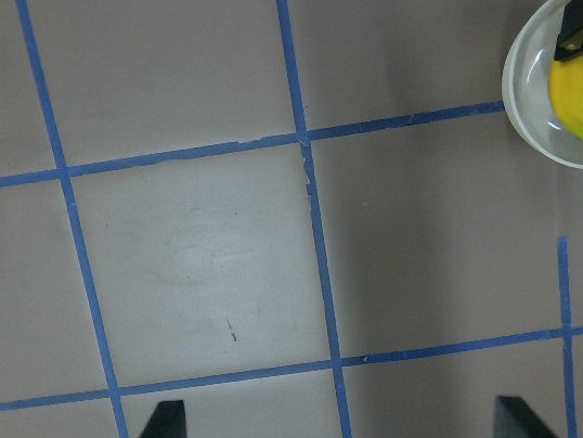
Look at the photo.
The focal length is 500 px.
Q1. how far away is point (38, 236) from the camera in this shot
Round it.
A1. about 51 cm

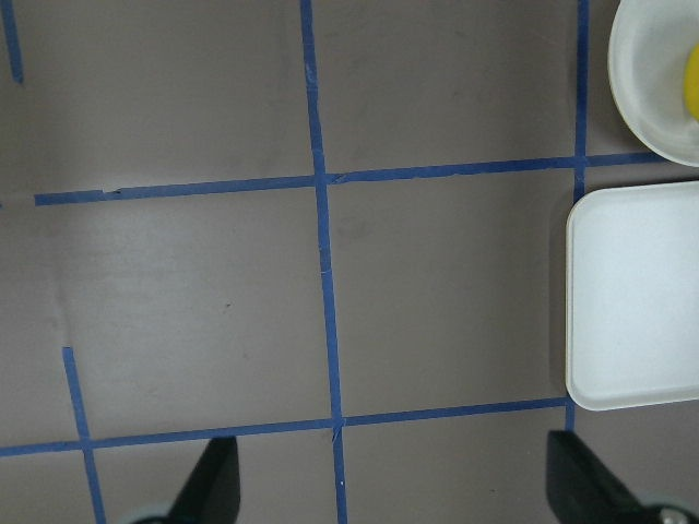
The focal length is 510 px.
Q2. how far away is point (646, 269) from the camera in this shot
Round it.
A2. about 49 cm

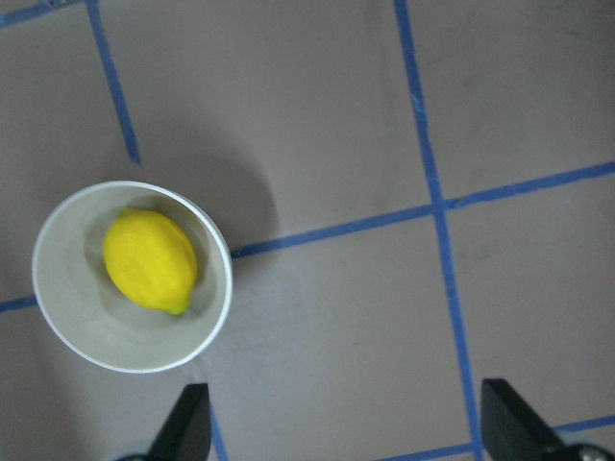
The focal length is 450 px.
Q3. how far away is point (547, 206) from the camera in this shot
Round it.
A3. about 38 cm

